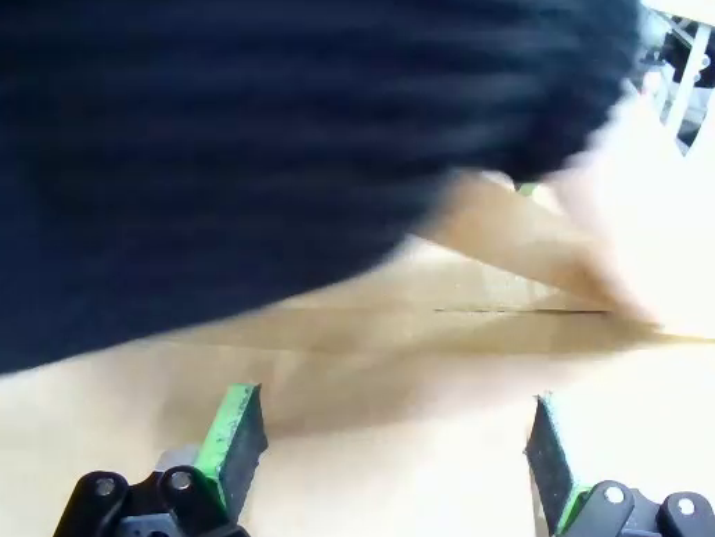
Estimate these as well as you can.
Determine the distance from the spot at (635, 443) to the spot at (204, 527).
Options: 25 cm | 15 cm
25 cm

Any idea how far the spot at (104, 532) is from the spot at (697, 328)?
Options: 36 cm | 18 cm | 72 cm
36 cm

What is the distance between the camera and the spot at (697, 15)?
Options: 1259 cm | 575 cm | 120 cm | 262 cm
120 cm

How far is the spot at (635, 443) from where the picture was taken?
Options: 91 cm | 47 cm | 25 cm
25 cm

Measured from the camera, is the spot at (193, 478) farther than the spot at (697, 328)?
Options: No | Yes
No

